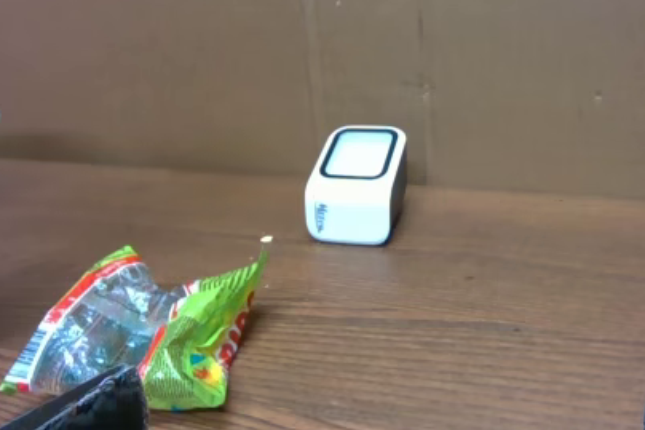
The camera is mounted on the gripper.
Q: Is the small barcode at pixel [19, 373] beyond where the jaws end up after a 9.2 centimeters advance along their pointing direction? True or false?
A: True.
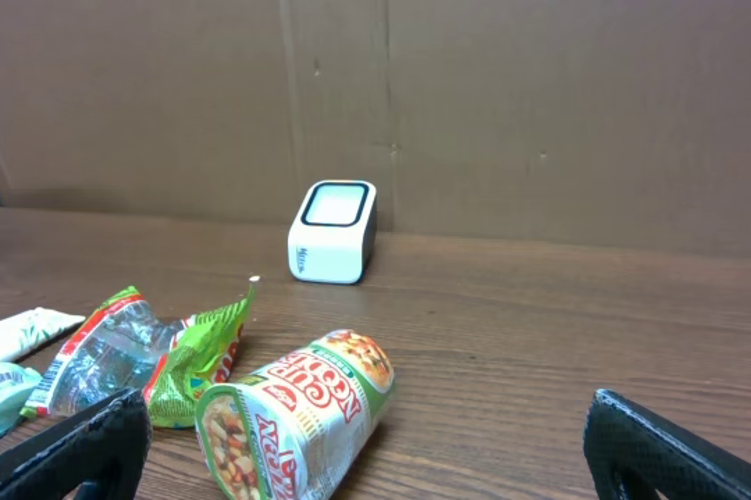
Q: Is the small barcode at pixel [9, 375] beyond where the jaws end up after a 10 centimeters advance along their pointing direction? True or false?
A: True.
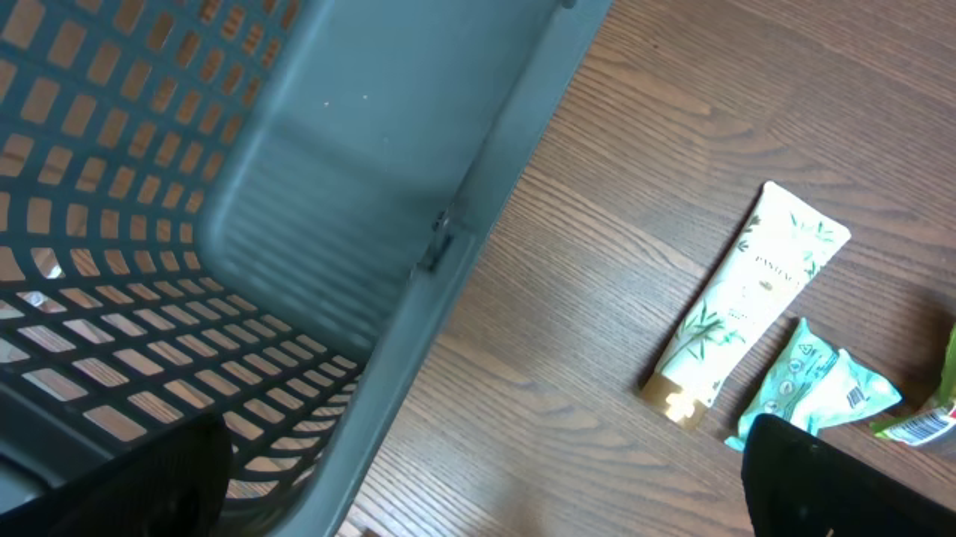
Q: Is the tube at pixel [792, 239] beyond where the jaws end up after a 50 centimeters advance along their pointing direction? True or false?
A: False.
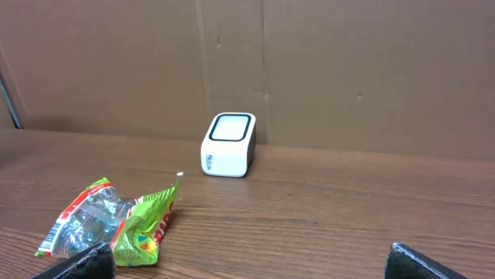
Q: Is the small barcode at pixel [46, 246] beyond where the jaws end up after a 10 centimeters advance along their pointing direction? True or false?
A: True.
